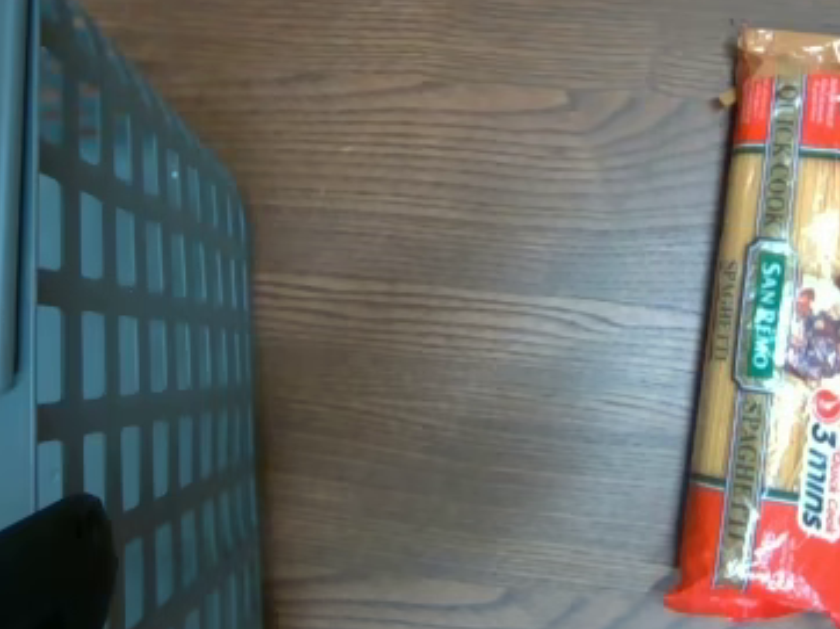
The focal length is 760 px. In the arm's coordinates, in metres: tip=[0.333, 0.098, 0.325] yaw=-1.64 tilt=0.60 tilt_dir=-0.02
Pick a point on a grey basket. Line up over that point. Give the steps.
Grey basket: at (3, 353)
Spot straight below the gripper: (518, 415)
Offset right in the image ≈ -0.110 m
Offset up in the image ≈ 0.024 m
Image right, in the arm's axes = (cos(yaw), sin(yaw)) = (cos(-1.64), sin(-1.64)) = (-0.069, -0.998)
Image up, in the arm's axes = (-sin(yaw), cos(yaw)) = (0.998, -0.069)
Move = offset right × image right + offset up × image up = -0.110 × (-0.069, -0.998) + 0.024 × (0.998, -0.069) = (0.032, 0.108) m
Goal = tip + move = (0.333, 0.098) + (0.032, 0.108) = (0.365, 0.206) m
Length of the move = √(0.032² + 0.108²) = 0.113 m
Lined up already (within 0.02 m)? 0.113 ≥ 0.02, so no
